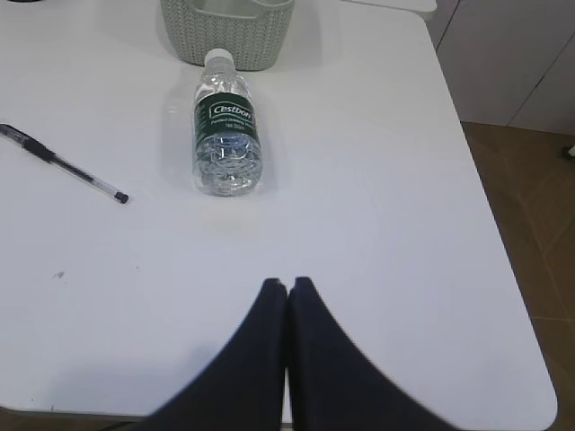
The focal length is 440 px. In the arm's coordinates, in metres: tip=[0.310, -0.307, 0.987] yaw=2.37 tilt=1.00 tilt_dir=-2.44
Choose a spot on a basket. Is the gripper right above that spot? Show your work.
Basket: pixel (229, 30)
Where the gripper would land: (232, 408)
Error right in the picture ≈ -0.025 m
Error up in the picture ≈ 0.372 m
Picture right, in the arm's axes = (cos(yaw), sin(yaw)) = (cos(2.37), sin(2.37)) = (-0.717, 0.697)
Picture up, in the arm's axes = (-sin(yaw), cos(yaw)) = (-0.697, -0.717)
Move = error right × picture right + error up × picture up = -0.025 × (-0.717, 0.697) + 0.372 × (-0.697, -0.717) = (-0.241, -0.284) m
Target = tip + move = (0.310, -0.307) + (-0.241, -0.284) = (0.069, -0.591) m
Distance to move = √((-0.241)² + (-0.284)²) = 0.372 m
Lined up (within 0.02 m)? 0.372 ≥ 0.02, so no
